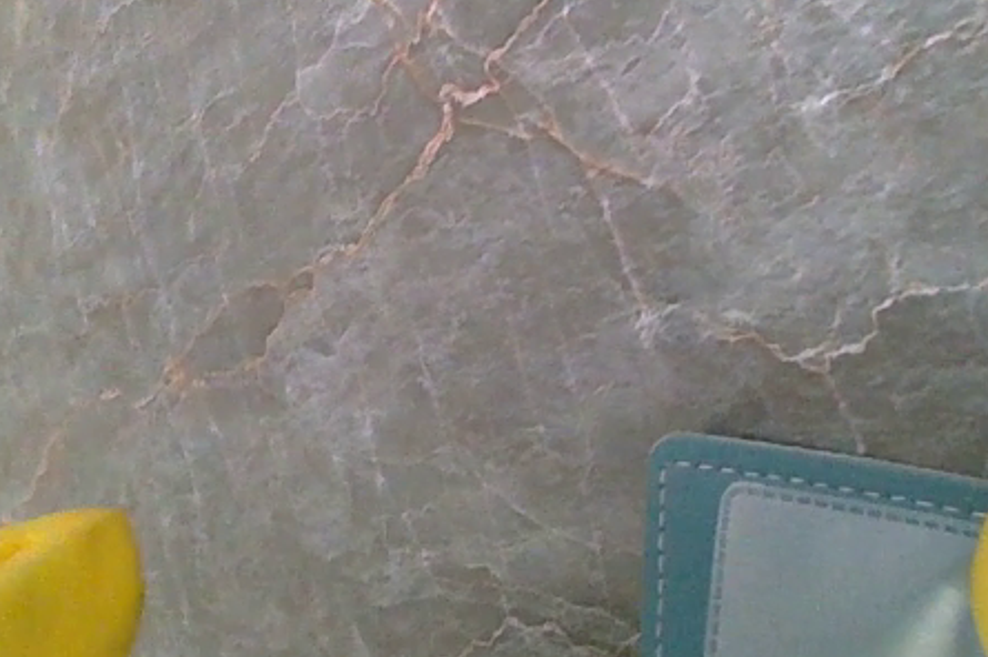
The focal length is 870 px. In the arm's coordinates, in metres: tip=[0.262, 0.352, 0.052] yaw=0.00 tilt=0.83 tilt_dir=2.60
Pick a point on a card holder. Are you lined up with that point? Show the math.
Card holder: at (811, 607)
Going straight down, the gripper lands at: (713, 473)
Gap right in the image ~ 0.014 m
Gap up in the image ~ -0.014 m
Image right, in the arm's axes = (cos(yaw), sin(yaw)) = (cos(0.00), sin(0.00)) = (1.000, 0.000)
Image up, in the arm's axes = (-sin(yaw), cos(yaw)) = (0.000, 1.000)
Move = gap right * image right + gap up * image up = 0.014 * (1.000, 0.000) + (-0.014) * (0.000, 1.000) = (0.014, -0.014) m
New position = tip + move = (0.262, 0.352) + (0.014, -0.014) = (0.276, 0.338) m
Length of the move = sqrt(0.014**2 + (-0.014)**2) = 0.01980 m
Lined up (within 0.02 m)? 0.01980 < 0.02, so yes
